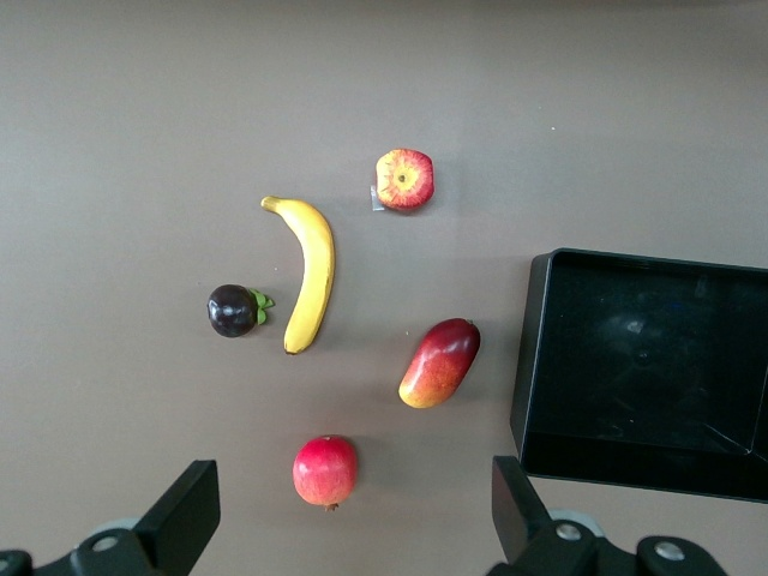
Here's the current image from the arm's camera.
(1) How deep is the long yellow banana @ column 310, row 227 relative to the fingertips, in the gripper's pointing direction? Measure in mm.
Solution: ~383 mm
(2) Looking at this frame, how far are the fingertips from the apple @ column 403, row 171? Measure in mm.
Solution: ~385 mm
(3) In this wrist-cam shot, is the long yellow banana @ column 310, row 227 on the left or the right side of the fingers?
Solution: left
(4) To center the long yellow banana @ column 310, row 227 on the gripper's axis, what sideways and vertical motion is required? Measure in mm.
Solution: left by 80 mm, up by 105 mm
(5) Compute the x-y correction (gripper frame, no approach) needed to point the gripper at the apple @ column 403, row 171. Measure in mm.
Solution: right by 27 mm, up by 163 mm
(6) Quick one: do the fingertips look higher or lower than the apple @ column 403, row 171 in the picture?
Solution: lower
